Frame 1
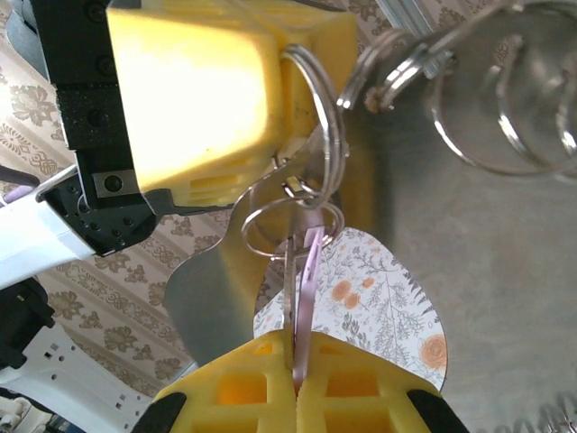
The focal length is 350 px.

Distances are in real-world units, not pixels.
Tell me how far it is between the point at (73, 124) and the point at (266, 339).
3.6 in

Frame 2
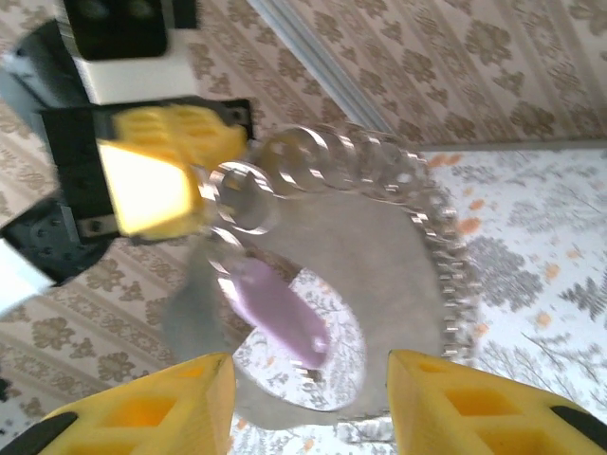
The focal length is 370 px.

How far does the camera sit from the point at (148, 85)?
7.0 in

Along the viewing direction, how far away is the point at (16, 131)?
24.3 in

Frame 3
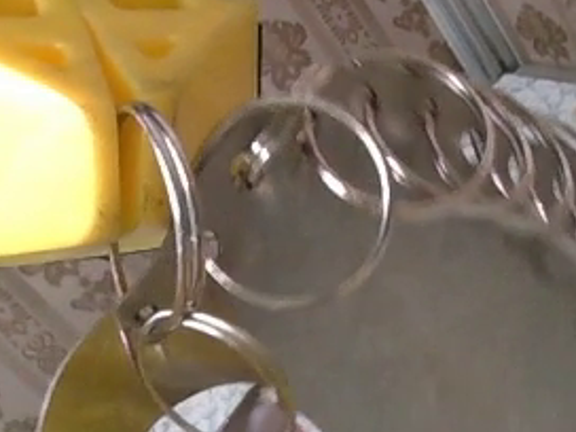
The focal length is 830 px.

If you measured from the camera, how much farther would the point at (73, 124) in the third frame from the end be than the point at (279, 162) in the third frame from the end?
1.9 in

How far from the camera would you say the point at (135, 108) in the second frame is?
6.9 in

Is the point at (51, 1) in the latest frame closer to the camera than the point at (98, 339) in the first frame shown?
Yes

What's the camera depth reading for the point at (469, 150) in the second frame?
25.2 in

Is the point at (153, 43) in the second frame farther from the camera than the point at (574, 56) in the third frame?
No

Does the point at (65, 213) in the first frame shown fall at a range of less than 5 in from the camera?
No

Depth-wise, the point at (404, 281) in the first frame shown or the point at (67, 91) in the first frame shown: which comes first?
The point at (67, 91) in the first frame shown

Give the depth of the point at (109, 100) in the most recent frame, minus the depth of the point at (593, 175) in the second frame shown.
-13.7 in

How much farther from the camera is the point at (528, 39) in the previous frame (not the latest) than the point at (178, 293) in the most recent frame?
13.8 in

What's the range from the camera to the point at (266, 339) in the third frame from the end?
3.4 in

